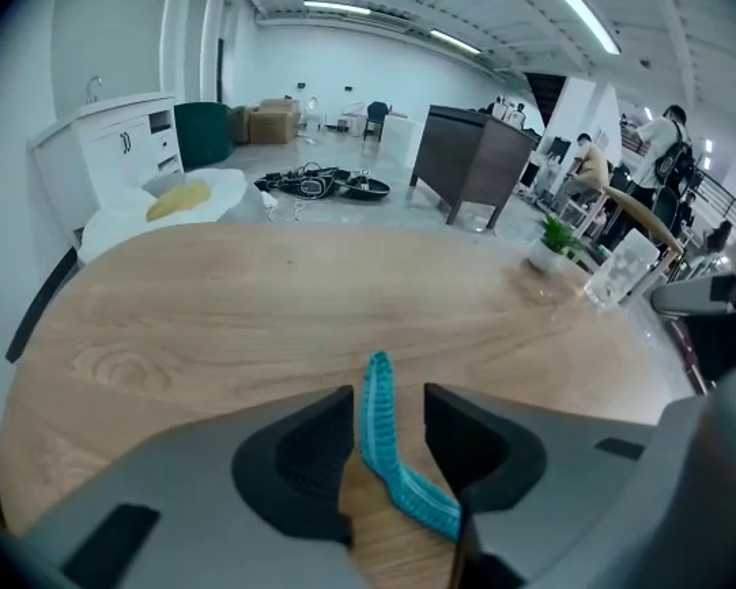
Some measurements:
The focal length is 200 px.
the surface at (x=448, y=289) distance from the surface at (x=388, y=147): 352 cm
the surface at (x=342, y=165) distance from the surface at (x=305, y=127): 354 cm
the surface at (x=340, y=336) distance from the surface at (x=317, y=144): 356 cm
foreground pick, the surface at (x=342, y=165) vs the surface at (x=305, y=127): The surface at (x=342, y=165)
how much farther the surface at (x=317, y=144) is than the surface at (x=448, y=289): 250 cm
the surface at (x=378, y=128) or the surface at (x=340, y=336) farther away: The surface at (x=378, y=128)
